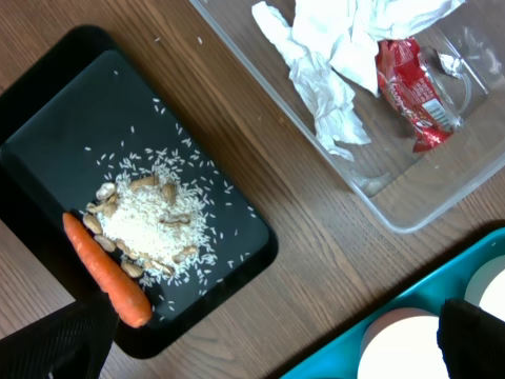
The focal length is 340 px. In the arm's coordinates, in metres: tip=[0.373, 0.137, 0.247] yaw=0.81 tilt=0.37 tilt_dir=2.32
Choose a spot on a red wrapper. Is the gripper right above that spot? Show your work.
Red wrapper: at (404, 90)
Where the gripper would land: (272, 201)
Gap right in the picture ≈ 0.119 m
Gap up in the picture ≈ 0.106 m
Picture right, in the arm's axes = (cos(yaw), sin(yaw)) = (cos(0.81), sin(0.81)) = (0.689, 0.724)
Picture up, in the arm's axes = (-sin(yaw), cos(yaw)) = (-0.724, 0.689)
Move = gap right × picture right + gap up × picture up = 0.119 × (0.689, 0.724) + 0.106 × (-0.724, 0.689) = (0.005, 0.159) m
New position = tip + move = (0.373, 0.137) + (0.005, 0.159) = (0.378, 0.296) m
Distance to move = √(0.005² + 0.159²) = 0.159 m
Lined up (within 0.02 m)? 0.159 ≥ 0.02, so no
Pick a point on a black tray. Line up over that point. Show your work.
Black tray: at (72, 105)
Where the gripper would land: (272, 201)
Gap right in the picture ≈ -0.196 m
Gap up in the picture ≈ 0.093 m
Picture right, in the arm's axes = (cos(yaw), sin(yaw)) = (cos(0.81), sin(0.81)) = (0.689, 0.724)
Picture up, in the arm's axes = (-sin(yaw), cos(yaw)) = (-0.724, 0.689)
Move = gap right × picture right + gap up × picture up = -0.196 × (0.689, 0.724) + 0.093 × (-0.724, 0.689) = (-0.202, -0.078) m
New position = tip + move = (0.373, 0.137) + (-0.202, -0.078) = (0.171, 0.059) m
Distance to move = √((-0.202)² + (-0.078)²) = 0.217 m
Lined up already (within 0.02 m)? 0.217 ≥ 0.02, so no
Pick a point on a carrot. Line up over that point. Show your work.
Carrot: at (130, 303)
Where the gripper would land: (272, 201)
Gap right in the picture ≈ -0.135 m
Gap up in the picture ≈ -0.096 m
Picture right, in the arm's axes = (cos(yaw), sin(yaw)) = (cos(0.81), sin(0.81)) = (0.689, 0.724)
Picture up, in the arm's axes = (-sin(yaw), cos(yaw)) = (-0.724, 0.689)
Move = gap right × picture right + gap up × picture up = -0.135 × (0.689, 0.724) + (-0.096) × (-0.724, 0.689) = (-0.024, -0.164) m
New position = tip + move = (0.373, 0.137) + (-0.024, -0.164) = (0.349, -0.027) m
Distance to move = √((-0.024)² + (-0.164)²) = 0.166 m
Lined up already (within 0.02 m)? 0.166 ≥ 0.02, so no
